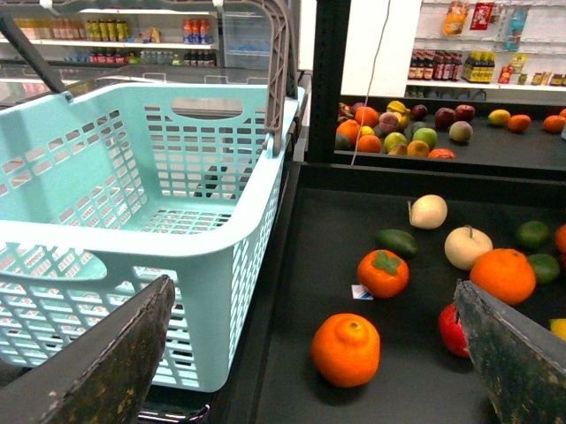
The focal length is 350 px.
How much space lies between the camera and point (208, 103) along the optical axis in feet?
1.642

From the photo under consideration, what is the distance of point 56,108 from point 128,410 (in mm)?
422

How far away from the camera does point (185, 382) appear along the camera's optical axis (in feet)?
0.967

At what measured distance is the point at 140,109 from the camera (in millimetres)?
501

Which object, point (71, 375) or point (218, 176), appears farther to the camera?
point (218, 176)

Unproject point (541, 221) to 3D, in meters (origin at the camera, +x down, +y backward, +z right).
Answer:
(0.013, -0.835, 0.620)

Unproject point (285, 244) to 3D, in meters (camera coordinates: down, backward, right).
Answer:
(0.050, -0.627, 0.005)

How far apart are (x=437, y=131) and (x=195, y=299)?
57.11 inches

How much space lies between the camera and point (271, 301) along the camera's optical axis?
50.6 centimetres

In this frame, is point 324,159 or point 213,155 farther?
point 324,159

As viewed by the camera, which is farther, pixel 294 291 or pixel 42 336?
pixel 294 291

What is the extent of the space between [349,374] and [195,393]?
0.676 feet

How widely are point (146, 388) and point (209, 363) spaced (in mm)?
202

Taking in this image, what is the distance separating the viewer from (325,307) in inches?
23.33

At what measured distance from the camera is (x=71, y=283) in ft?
0.703

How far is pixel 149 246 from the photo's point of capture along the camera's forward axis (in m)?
0.175

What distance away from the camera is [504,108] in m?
1.586
